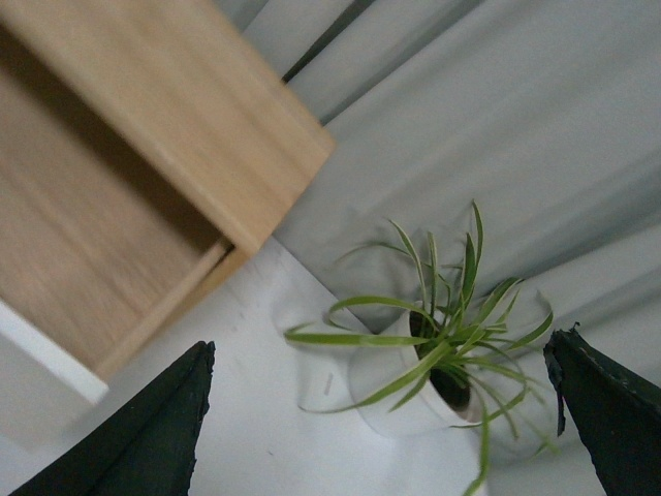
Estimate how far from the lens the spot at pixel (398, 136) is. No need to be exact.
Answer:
about 52 centimeters
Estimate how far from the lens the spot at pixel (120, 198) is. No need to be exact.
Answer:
about 31 centimeters
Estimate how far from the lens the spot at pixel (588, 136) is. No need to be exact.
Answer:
about 46 centimeters
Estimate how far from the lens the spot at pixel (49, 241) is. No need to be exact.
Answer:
about 25 centimeters
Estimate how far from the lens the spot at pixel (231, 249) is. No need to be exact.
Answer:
about 28 centimeters
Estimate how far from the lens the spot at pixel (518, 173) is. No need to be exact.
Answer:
about 50 centimeters
